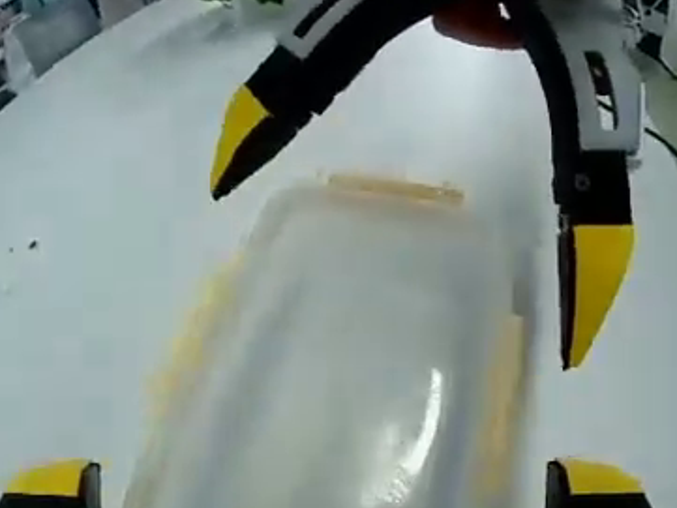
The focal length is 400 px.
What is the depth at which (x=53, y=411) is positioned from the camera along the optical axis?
192 mm

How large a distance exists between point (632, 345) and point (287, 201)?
0.253m

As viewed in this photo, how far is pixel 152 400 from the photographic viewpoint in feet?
0.643

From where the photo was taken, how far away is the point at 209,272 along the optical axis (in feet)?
0.821

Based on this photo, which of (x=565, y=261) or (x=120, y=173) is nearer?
(x=565, y=261)

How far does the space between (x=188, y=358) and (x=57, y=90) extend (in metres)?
0.717

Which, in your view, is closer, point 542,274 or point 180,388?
point 180,388

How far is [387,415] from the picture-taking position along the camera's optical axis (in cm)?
18.2

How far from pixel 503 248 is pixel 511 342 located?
0.221 ft

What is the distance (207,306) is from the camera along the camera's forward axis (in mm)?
233

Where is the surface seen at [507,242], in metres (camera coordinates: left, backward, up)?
(-0.110, -0.244, 0.009)

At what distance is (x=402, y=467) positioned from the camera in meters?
0.165

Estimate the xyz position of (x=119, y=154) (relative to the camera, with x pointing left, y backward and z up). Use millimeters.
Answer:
(231, -366, 108)

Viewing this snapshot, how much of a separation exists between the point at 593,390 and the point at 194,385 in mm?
221

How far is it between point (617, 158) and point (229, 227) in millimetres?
240

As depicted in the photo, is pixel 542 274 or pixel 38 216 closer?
pixel 542 274

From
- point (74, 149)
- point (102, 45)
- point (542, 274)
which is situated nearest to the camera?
point (542, 274)

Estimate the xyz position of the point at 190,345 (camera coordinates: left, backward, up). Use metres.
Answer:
(0.087, -0.217, -0.053)

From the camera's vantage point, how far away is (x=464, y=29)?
0.159 meters

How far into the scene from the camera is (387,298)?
225 mm

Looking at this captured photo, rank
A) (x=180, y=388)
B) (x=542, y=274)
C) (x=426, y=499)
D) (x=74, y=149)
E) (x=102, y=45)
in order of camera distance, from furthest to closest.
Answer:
(x=102, y=45), (x=74, y=149), (x=542, y=274), (x=180, y=388), (x=426, y=499)

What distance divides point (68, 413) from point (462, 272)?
0.859 ft

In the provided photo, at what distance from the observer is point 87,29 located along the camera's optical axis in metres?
1.896
